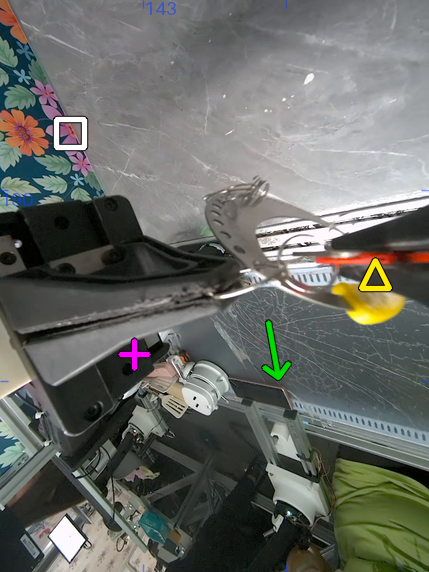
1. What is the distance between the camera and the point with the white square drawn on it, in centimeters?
59.5 cm
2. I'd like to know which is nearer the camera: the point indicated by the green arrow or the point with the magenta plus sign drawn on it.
the point with the magenta plus sign drawn on it
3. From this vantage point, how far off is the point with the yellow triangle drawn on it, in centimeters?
7.0 cm
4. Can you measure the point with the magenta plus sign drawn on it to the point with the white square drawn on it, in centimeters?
71.8 cm
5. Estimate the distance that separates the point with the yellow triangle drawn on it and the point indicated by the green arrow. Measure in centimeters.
62.5 cm
